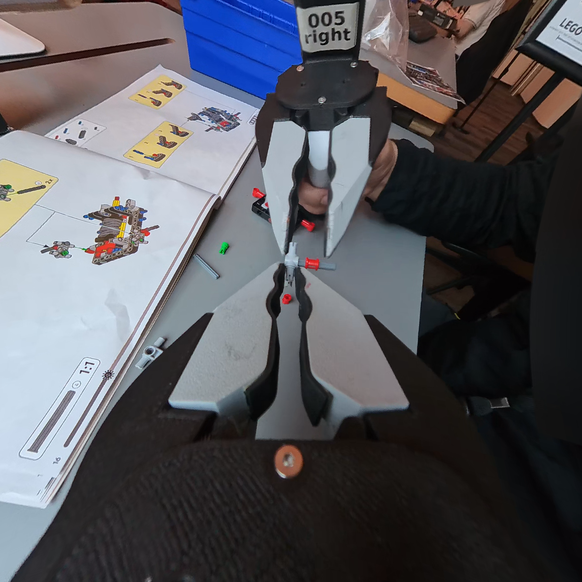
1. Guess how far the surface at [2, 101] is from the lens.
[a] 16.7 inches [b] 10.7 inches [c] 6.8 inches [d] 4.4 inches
b
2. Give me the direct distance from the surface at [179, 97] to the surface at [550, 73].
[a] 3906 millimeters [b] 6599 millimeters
b
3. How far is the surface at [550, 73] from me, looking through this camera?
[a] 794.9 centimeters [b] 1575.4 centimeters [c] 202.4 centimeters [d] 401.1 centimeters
d
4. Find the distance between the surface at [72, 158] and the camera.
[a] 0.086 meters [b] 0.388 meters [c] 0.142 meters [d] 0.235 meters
d
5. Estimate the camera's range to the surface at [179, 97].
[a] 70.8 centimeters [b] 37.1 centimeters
b
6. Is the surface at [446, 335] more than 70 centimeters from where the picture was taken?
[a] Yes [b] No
b
